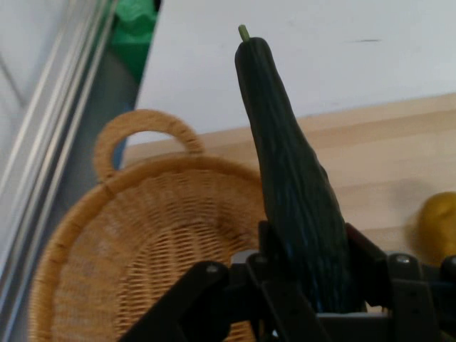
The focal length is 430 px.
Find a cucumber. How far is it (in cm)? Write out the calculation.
Location: (301, 206)
Edge pixels: (262, 182), (317, 161)
Span in the image = √((317 - 262)² + (182 - 161)²) = 59 px
Physical span ≈ 2.4 cm
Depth = focal length · physical span / span in the image = 430 · 2.4 / 59 = 17.5 cm
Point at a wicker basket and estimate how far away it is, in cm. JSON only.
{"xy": [160, 215], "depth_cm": 45.8}
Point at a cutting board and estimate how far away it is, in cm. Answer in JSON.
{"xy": [387, 156], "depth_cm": 45.6}
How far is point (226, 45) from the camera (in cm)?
59.6
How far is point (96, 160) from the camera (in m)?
0.425
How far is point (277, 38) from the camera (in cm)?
58.0
